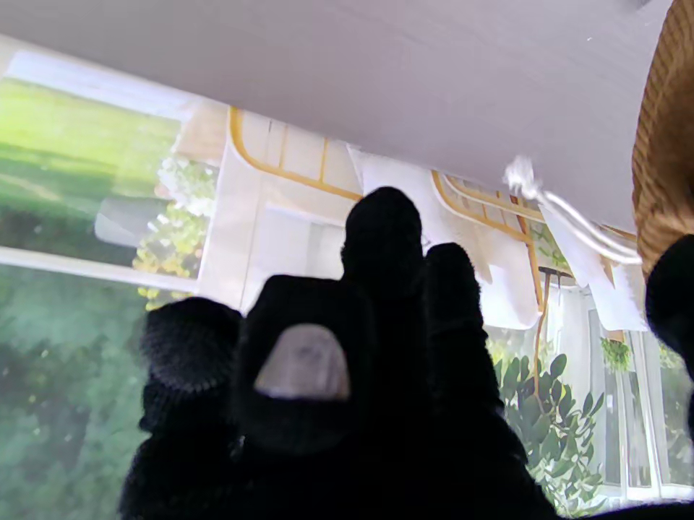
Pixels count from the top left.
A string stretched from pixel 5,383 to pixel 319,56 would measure 37.3 cm.
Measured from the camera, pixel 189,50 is 35.5 cm away.
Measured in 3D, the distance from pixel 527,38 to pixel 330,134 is 23.1 cm.
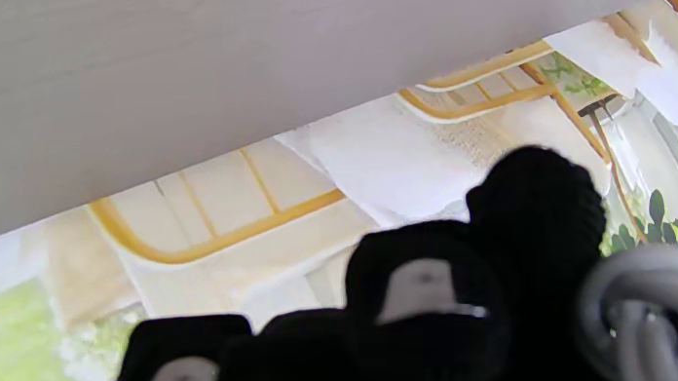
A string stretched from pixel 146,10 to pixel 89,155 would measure 13.0 cm.
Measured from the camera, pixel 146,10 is 21.0 cm away.
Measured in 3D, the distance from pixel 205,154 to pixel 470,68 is 30.1 cm.
